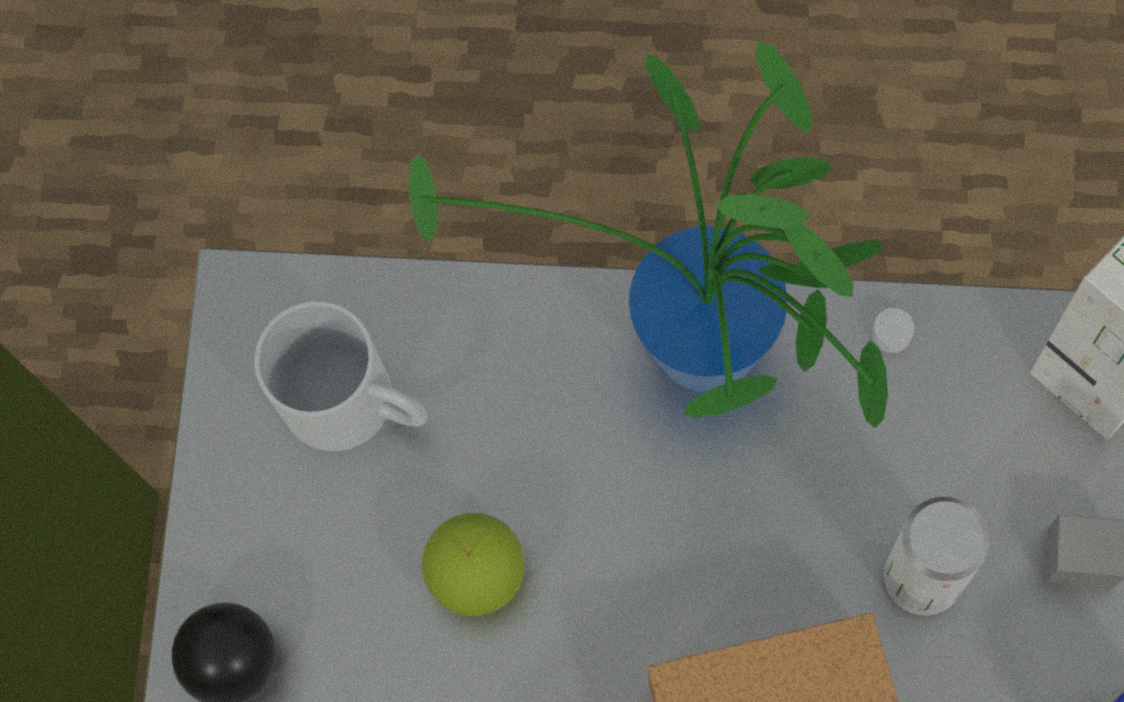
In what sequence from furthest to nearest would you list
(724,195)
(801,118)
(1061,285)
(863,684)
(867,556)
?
(1061,285)
(867,556)
(863,684)
(724,195)
(801,118)

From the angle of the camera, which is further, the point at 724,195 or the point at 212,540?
the point at 212,540

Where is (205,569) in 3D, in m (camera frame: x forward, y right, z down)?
(1.468, -0.244, 0.150)

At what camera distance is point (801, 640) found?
1.353 m

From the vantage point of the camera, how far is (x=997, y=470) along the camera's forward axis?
145.8cm

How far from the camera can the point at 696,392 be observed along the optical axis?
4.872 ft

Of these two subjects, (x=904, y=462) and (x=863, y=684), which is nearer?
(x=863, y=684)

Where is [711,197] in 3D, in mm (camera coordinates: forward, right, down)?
(2493, 174, -178)

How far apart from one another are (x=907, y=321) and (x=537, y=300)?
10.16 inches

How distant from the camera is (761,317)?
140.0cm

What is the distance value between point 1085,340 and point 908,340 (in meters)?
0.153

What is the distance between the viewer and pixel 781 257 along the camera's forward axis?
246.8 cm

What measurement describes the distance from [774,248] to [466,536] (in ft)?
3.735

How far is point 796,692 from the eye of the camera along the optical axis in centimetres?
134.3

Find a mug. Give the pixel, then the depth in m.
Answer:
(325, 374), 1.499 m

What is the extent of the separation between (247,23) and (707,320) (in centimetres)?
133.4

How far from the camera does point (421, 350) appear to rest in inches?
59.23

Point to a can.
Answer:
(936, 555)

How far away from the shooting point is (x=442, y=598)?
1.408 metres
